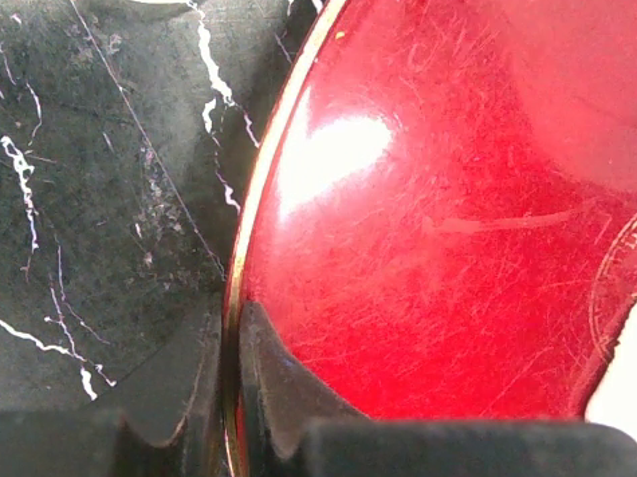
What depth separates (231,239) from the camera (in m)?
0.145

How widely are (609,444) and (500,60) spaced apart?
12.9cm

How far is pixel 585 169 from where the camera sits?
168 mm

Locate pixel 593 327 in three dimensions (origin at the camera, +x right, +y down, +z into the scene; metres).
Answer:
(0.083, 0.027, 0.188)

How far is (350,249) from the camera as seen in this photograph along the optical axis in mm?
152

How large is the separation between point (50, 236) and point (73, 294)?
0.052 ft

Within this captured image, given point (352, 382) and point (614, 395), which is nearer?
point (352, 382)

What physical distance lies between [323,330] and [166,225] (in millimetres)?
51

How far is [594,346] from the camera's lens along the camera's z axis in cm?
19.1

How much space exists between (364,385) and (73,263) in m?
0.087

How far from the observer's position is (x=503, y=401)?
187 millimetres

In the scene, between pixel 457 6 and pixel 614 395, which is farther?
pixel 614 395

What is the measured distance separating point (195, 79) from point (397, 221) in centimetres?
6.3

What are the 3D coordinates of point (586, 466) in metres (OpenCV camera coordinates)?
(0.015, 0.013, 0.034)

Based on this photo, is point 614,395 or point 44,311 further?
point 614,395

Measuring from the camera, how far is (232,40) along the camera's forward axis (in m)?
0.130

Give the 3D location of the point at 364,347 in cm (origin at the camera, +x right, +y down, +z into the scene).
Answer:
(1.2, 3.0, 16.4)

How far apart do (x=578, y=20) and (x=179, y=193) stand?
108 mm

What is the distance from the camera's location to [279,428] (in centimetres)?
7.0

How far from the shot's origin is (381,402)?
0.172 metres

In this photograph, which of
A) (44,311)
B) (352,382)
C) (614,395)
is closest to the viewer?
(44,311)

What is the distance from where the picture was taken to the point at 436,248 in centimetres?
16.1

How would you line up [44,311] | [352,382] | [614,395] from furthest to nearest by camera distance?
[614,395], [352,382], [44,311]
